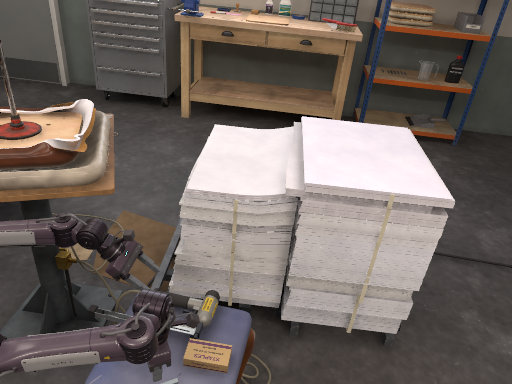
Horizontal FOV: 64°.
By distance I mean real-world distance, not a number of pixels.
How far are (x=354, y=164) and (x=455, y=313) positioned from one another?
1056 mm

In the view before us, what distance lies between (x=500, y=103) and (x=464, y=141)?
54.7 centimetres

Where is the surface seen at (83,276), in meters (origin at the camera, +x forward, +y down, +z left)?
(1.941, 0.400, 0.817)

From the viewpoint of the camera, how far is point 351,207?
4.213 ft

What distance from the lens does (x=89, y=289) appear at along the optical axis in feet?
6.090

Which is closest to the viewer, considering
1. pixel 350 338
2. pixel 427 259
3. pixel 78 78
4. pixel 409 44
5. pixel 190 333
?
pixel 190 333

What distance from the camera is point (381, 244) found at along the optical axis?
1.350 metres

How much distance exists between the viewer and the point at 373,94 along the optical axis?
4025mm

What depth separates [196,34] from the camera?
3385 mm

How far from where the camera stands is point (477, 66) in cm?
378.4

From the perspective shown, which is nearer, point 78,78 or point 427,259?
point 427,259

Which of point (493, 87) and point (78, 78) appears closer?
point (493, 87)

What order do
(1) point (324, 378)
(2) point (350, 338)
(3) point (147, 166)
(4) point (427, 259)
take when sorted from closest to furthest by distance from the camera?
(4) point (427, 259) → (1) point (324, 378) → (2) point (350, 338) → (3) point (147, 166)

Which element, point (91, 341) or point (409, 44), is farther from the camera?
point (409, 44)

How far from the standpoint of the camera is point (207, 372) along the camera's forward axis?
3.460 feet

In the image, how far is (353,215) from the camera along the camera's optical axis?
4.254 feet

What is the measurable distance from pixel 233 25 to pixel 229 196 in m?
2.328

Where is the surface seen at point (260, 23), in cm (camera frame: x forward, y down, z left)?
(324.8, -133.6, -3.6)

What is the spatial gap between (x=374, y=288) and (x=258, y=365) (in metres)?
0.547

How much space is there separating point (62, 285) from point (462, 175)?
2.917 meters

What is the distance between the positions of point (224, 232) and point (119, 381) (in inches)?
23.69

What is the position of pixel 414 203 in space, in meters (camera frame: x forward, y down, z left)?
(1.263, 0.035, -0.489)

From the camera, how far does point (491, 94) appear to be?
3.895 meters
